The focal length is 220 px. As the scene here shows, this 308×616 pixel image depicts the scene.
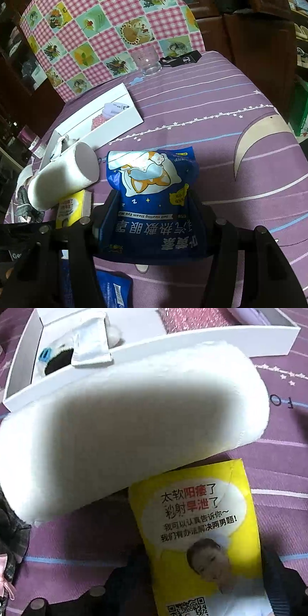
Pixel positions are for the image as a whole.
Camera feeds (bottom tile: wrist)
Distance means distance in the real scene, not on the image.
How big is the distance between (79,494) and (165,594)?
0.228ft

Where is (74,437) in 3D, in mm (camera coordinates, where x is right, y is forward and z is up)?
(-38, 99, 12)

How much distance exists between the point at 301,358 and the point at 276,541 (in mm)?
214

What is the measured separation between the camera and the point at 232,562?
0.102 meters

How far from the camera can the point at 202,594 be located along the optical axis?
9.9 cm

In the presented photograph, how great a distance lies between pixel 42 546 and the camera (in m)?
0.139

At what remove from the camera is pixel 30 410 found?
0.344 feet

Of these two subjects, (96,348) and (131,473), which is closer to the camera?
(131,473)

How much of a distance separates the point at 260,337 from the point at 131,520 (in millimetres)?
190

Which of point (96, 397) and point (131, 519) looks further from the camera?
point (131, 519)

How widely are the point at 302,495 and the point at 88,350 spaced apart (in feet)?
0.634

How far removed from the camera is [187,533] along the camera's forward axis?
111 mm

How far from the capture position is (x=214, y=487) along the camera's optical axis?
116mm

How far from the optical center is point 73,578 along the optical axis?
5.05 inches

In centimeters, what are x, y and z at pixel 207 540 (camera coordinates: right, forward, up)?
(2.7, 10.8, -4.2)

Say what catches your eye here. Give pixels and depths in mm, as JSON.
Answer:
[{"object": "yellow packet", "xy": [199, 549], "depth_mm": 107}]

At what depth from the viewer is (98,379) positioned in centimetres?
10.8

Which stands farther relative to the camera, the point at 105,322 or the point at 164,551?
the point at 105,322
